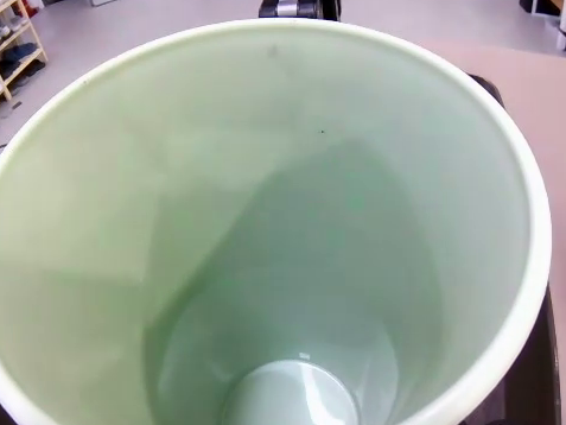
Input: How far does the camera sit from the surface at (462,35), in m?
Output: 2.12 m
Input: So how far away from us is the surface at (363,17) in this picture, in m?
Output: 2.37 m
Input: Which is nearer in depth, the surface at (560,171) or the surface at (396,29)?
Output: the surface at (560,171)
Input: What's the z-distance of the surface at (535,131) from the camera, in m?
Output: 0.29 m
Input: If you stretched a string from the surface at (396,29) straight to the surface at (363,17), how long would it be, in m?
Output: 0.26 m
Input: What is the range offset of the surface at (68,8) behind the surface at (241,393), in m?
Output: 3.50 m
